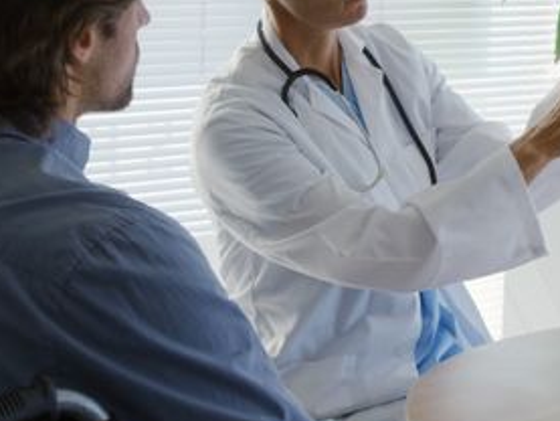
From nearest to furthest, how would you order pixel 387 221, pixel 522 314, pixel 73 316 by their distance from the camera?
pixel 73 316 → pixel 387 221 → pixel 522 314

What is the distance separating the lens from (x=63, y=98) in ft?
4.67

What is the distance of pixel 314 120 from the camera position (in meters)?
2.44

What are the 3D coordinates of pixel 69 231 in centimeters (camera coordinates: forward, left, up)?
(125, 16, -2)

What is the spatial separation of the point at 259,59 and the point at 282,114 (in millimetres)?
104

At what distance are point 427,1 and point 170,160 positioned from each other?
0.82 meters

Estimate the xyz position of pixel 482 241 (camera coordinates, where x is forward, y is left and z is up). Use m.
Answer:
(2.22, -0.28, -0.04)

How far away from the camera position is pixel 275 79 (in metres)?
2.42

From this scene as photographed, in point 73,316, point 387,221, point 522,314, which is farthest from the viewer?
point 522,314

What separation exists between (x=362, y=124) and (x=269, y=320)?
13.3 inches

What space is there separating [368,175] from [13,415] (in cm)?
142

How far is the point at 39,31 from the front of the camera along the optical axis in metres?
1.37

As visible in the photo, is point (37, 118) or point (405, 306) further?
point (405, 306)

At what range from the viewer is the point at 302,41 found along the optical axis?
2.48 metres

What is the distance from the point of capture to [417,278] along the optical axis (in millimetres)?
2237

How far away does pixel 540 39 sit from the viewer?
13.3 feet

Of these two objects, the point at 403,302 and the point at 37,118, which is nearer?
the point at 37,118

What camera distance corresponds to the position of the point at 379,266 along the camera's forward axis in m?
2.22

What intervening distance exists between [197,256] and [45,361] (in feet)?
0.49

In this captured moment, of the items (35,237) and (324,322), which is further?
(324,322)

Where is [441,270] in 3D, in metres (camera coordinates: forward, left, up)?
(2.24, -0.22, -0.08)

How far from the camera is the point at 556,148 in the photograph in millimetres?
2230

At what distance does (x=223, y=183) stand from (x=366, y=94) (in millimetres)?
305
